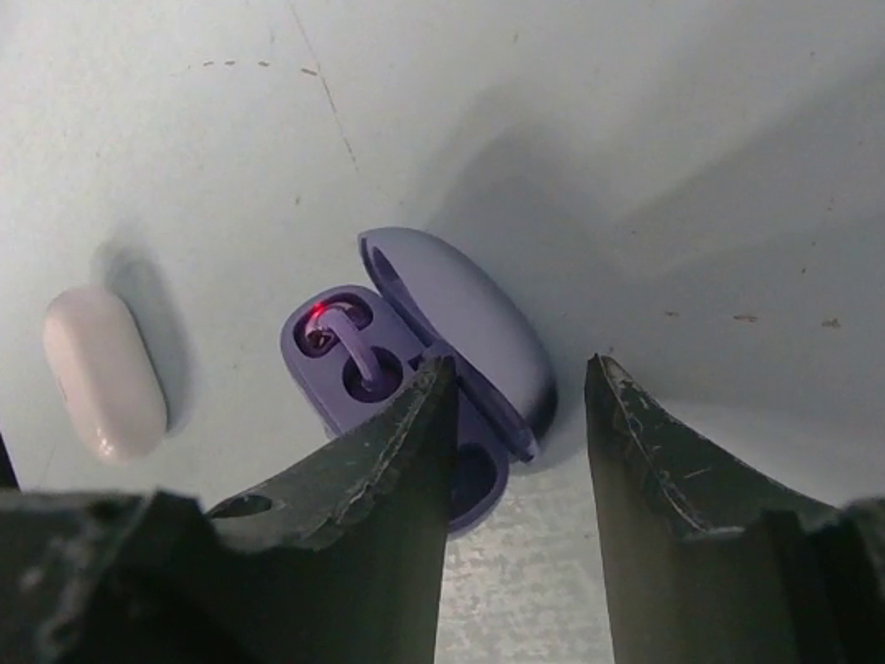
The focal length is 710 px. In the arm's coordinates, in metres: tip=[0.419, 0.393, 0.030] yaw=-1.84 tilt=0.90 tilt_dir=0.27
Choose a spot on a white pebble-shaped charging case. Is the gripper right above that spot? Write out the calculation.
White pebble-shaped charging case: pixel (93, 342)
Spot straight below the gripper: (521, 368)
Error right in the picture: about -0.177 m
Error up in the picture: about -0.017 m (measured in the arm's xy plane; from this camera angle, the point appears above the landing spot)
Picture right, in the arm's axes = (cos(yaw), sin(yaw)) = (cos(-1.84), sin(-1.84)) = (-0.266, -0.964)
Picture up, in the arm's axes = (-sin(yaw), cos(yaw)) = (0.964, -0.266)
Move = error right * picture right + error up * picture up = -0.177 * (-0.266, -0.964) + (-0.017) * (0.964, -0.266) = (0.031, 0.175) m
Goal = tip + move = (0.419, 0.393) + (0.031, 0.175) = (0.450, 0.568) m
Distance to move = sqrt(0.031^2 + 0.175^2) = 0.178 m
Lined up (within 0.02 m)? 0.178 >= 0.02, so no
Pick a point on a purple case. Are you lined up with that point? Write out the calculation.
Purple case: pixel (443, 313)
Spot straight below the gripper: (521, 368)
Error right in the picture: about -0.012 m
Error up in the picture: about 0.012 m
Picture right, in the arm's axes = (cos(yaw), sin(yaw)) = (cos(-1.84), sin(-1.84)) = (-0.266, -0.964)
Picture up, in the arm's axes = (-sin(yaw), cos(yaw)) = (0.964, -0.266)
Move = error right * picture right + error up * picture up = -0.012 * (-0.266, -0.964) + 0.012 * (0.964, -0.266) = (0.015, 0.008) m
Goal = tip + move = (0.419, 0.393) + (0.015, 0.008) = (0.434, 0.401) m
Distance to move = sqrt(0.015^2 + 0.008^2) = 0.017 m
Lined up (within 0.02 m)? 0.017 < 0.02, so yes
